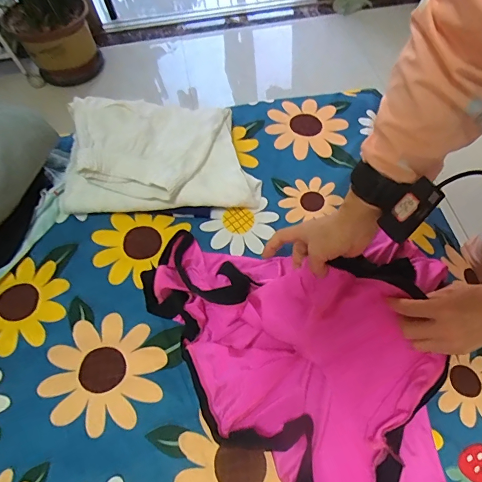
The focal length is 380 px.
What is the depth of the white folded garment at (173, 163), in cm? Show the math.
Endpoints: (63, 183), (261, 183)
Physical size ≈ 33.9 cm
Apparent size = 261 − 63 = 198 px
Depth = focal length × physical size ÷ apparent size = 380 × 33.9 ÷ 198 = 65.1 cm
